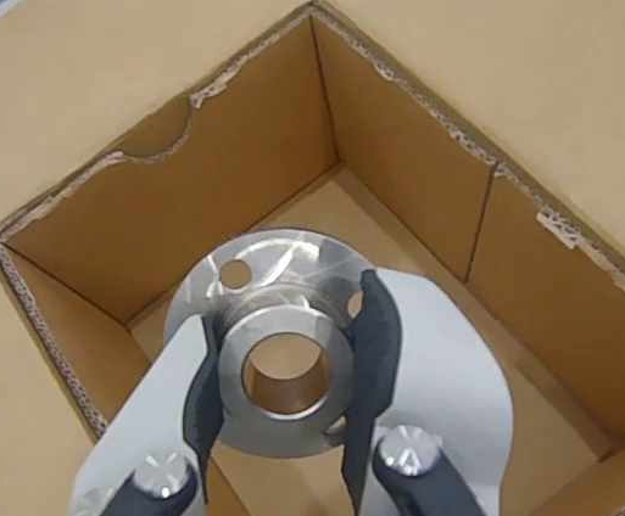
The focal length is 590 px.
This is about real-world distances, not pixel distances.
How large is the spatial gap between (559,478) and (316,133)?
28.7 cm

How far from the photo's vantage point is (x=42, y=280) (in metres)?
0.336

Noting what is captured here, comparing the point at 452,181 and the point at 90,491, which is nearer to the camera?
the point at 90,491

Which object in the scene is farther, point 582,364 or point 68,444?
point 582,364

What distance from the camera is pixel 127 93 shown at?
0.338m

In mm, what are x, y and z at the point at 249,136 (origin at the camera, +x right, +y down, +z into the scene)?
(-45, -78, 387)

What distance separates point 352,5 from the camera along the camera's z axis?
1.088 feet

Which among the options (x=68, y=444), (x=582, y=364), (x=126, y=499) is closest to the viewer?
(x=126, y=499)

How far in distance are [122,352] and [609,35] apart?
12.93 inches

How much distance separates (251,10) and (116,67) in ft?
0.280

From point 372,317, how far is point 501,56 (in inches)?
8.93

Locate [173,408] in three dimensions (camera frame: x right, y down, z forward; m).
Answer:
(-0.025, 0.026, 0.099)

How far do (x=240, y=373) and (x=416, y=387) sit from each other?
4.3 cm

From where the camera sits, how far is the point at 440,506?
7.7 centimetres

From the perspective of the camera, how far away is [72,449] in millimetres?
253

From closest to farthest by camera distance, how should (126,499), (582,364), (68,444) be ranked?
(126,499) → (68,444) → (582,364)

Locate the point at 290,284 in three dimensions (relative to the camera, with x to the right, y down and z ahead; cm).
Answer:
(-0.6, 0.6, 13.1)

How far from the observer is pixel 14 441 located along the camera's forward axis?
0.256 meters

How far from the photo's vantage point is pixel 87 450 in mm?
253

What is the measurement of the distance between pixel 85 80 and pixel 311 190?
18.8 cm

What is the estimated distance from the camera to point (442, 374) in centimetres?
10.0

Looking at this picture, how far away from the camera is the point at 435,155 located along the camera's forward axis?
340mm

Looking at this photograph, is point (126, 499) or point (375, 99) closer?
point (126, 499)
